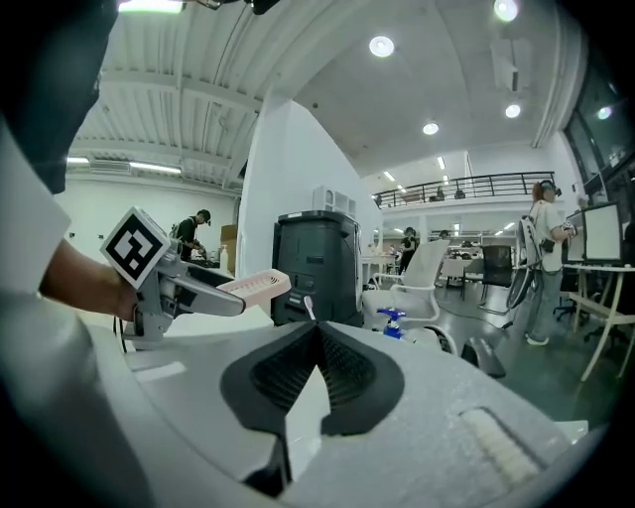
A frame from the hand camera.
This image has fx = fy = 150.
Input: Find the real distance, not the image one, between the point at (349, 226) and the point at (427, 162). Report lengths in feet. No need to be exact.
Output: 19ft
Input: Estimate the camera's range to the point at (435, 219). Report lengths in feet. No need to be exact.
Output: 14ft
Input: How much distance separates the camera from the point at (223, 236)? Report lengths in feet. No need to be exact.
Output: 6ft
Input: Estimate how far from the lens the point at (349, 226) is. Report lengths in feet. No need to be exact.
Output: 3ft
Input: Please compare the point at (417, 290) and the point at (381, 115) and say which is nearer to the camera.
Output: the point at (417, 290)
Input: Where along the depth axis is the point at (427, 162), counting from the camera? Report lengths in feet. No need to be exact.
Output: 14ft
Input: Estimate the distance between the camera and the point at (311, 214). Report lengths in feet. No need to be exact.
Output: 3ft
